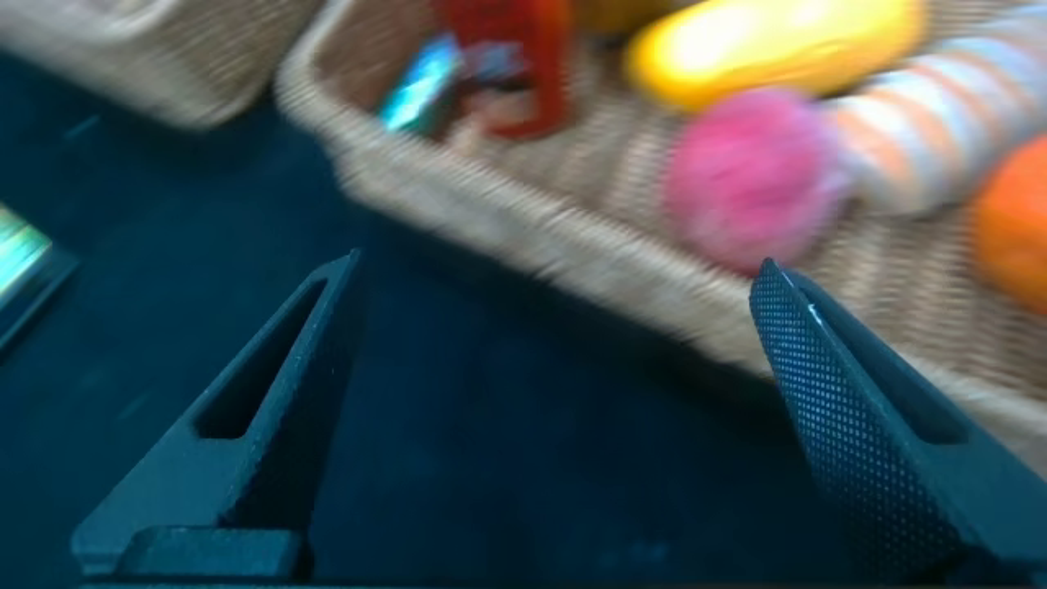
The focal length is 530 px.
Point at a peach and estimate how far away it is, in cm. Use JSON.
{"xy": [756, 177], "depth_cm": 18.6}
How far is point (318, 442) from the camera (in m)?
0.095
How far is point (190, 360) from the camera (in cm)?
25.9
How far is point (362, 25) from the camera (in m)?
0.242
